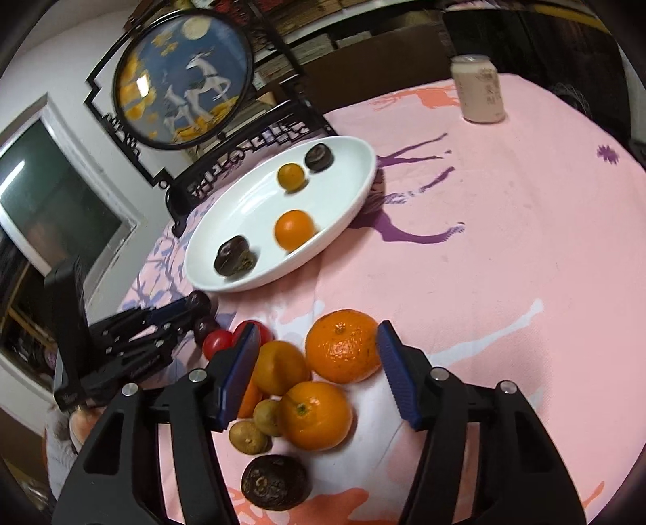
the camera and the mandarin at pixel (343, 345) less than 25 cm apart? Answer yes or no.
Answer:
Yes.
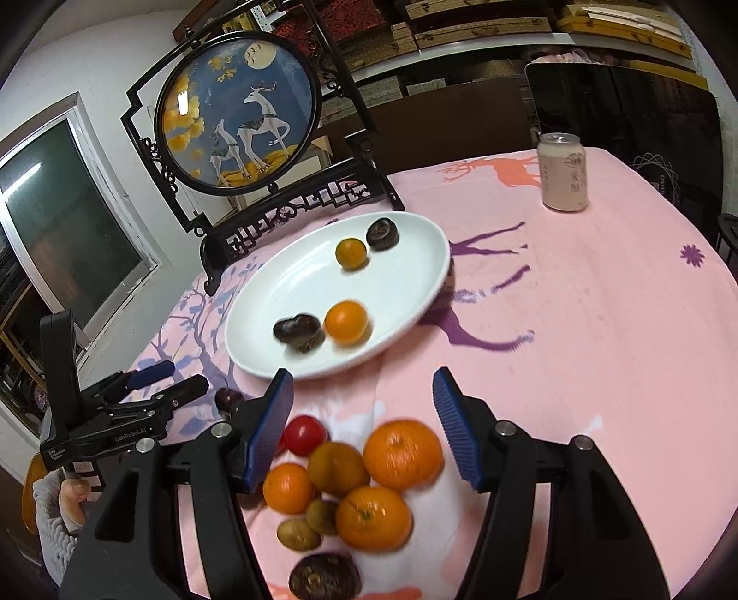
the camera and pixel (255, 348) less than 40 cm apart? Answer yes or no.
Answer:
Yes.
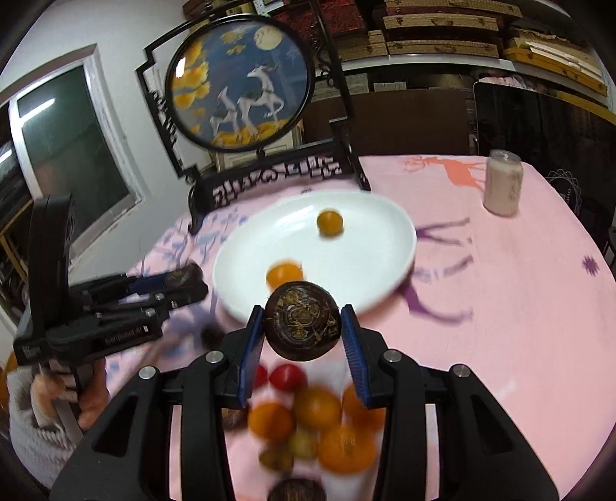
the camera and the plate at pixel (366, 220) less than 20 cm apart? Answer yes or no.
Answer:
No.
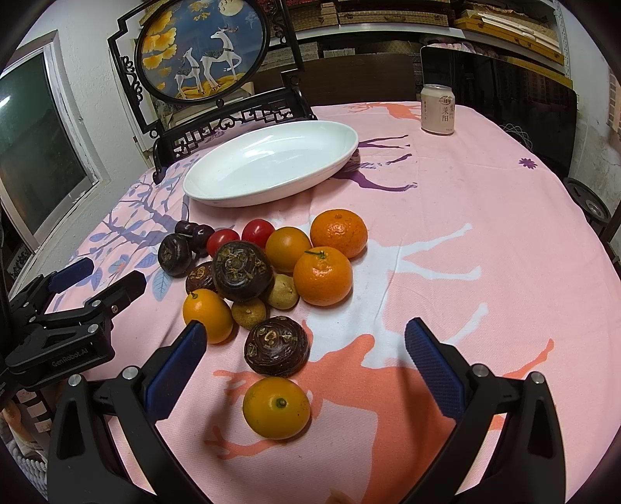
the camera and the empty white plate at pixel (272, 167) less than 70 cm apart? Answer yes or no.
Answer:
Yes.
